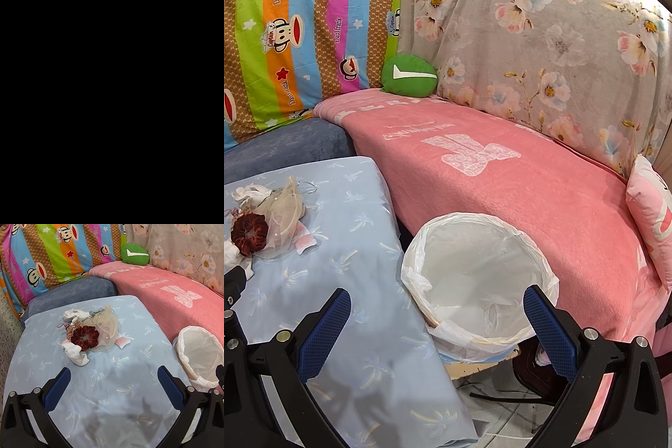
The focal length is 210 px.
(1) What distance is there between the white-lined trash bin seen at (x=478, y=275) and the pink blanket sofa seen at (x=523, y=179)?
Solution: ~26.7 centimeters
(2) What distance is there between the point at (x=445, y=127) and the point at (x=349, y=134)?
Solution: ~37.7 centimeters
(3) What distance is there between the point at (x=577, y=242) and the point at (x=350, y=63)?
Solution: ~128.0 centimeters
(4) What distance is there between the point at (x=471, y=328) and the point at (x=364, y=81)?
Solution: ~133.7 centimeters
